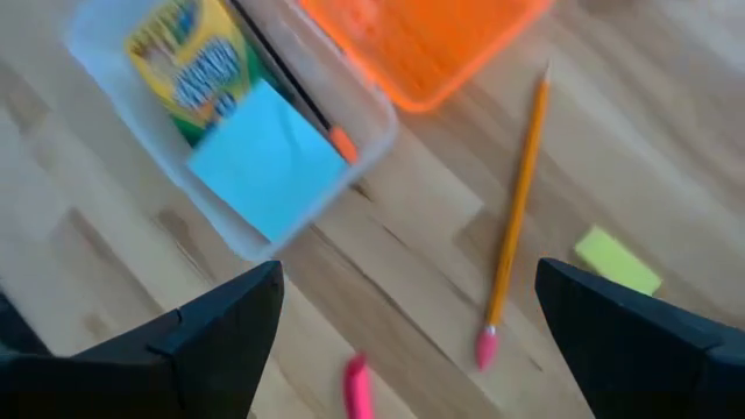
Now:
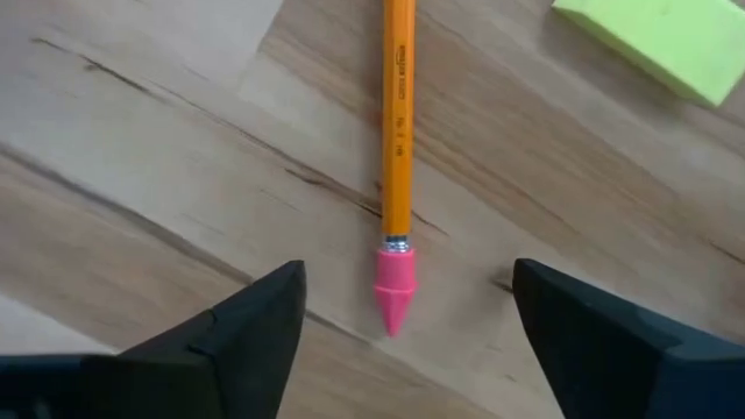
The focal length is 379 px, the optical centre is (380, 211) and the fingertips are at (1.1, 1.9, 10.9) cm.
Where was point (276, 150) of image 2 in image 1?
[448, 279]
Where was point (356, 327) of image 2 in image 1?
[461, 364]
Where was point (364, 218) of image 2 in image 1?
[478, 316]
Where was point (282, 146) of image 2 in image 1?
[451, 278]
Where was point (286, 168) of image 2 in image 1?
[451, 288]
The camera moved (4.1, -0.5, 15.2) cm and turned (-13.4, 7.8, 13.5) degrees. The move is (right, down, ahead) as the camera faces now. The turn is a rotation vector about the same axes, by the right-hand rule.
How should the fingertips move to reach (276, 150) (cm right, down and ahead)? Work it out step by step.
Same point in image 1: (448, 279)
Lens distortion: small
Without the rotation = (448, 279) rotated by (13.4, -7.8, -13.5) degrees = (399, 179)
Shift in x = 399 − 276 = 123 px
Pixels from centre = 399 − 380 = 19 px
Depth = (focal length × move right − pixels from centre × move ahead) / shift = (379 × 4.1 − 19 × 15.2) / 123 = (1553.9 − 288.8) / 123 = 1265.1 / 123 = 10.3 cm
Right of the camera = (x − centre x) × depth / focal length = (276 − 380) × 10.3 / 379 = -2.8 cm
Down from the camera = (y − centre y) × depth / focal length = (150 − 211) × 10.3 / 379 = -1.7 cm
Offset = (right, down, depth) − fingertips = (-2.8, -1.7, 10.3) − (1.1, 1.9, 10.9) = (-3.9, -3.6, -0.6) cm
Between the fingers? no
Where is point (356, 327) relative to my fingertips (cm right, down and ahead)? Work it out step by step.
Same point in image 1: (461, 364)
Lens distortion: small
Without the rotation = (461, 364) rotated by (13.4, -7.8, -13.5) degrees = (426, 252)
Shift in y = 252 − 327 = -75 px
Pixels from centre = 252 − 211 = 41 px
Depth = (focal length × move down − pixels from centre × move ahead) / shift = (379 × (-0.5) − 41 × 15.2) / (-75) = (-189.5 − 623.2) / (-75) = -812.7 / (-75) = 10.8 cm
Right of the camera = (x − centre x) × depth / focal length = (356 − 380) × 10.8 / 379 = -0.7 cm
Down from the camera = (y − centre y) × depth / focal length = (327 − 211) × 10.8 / 379 = 3.3 cm
Offset = (right, down, depth) − fingertips = (-0.7, 3.3, 10.8) − (1.1, 1.9, 10.9) = (-1.8, 1.4, -0.1) cm
Between the fingers? maybe
